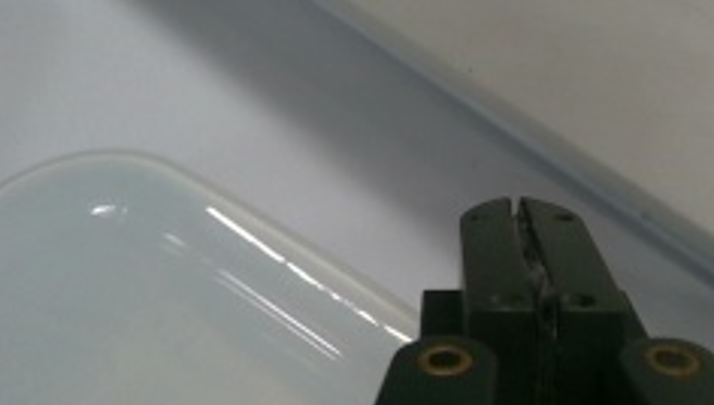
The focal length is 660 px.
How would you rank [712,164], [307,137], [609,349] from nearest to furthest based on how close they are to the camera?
1. [609,349]
2. [712,164]
3. [307,137]

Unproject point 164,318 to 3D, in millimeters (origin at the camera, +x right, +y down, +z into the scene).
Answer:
(-52, 32, 189)

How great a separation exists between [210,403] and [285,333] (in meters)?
0.025

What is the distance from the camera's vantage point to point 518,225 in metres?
0.111

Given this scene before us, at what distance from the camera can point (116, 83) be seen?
0.776 feet

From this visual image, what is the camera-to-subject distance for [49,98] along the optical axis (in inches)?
9.35

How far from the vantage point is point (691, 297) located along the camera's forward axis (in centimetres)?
16.2

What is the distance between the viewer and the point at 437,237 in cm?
18.6

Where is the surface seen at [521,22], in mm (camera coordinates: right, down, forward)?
(51, -56, 200)

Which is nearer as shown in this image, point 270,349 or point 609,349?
point 609,349

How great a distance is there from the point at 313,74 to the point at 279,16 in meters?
0.030

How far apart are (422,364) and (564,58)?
142mm

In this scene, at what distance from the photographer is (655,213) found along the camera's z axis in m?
0.166

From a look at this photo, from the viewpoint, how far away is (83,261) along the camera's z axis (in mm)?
203

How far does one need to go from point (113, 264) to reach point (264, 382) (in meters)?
0.060

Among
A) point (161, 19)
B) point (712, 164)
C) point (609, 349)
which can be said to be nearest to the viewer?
point (609, 349)

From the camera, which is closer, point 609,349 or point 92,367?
point 609,349

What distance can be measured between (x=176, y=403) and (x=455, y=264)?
81 mm

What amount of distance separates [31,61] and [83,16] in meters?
0.024

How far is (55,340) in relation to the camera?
192 millimetres

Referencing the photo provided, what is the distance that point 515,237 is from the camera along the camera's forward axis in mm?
103

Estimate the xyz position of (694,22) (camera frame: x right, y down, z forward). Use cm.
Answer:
(10.3, -5.5, 18.9)

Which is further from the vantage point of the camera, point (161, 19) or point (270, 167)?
point (161, 19)
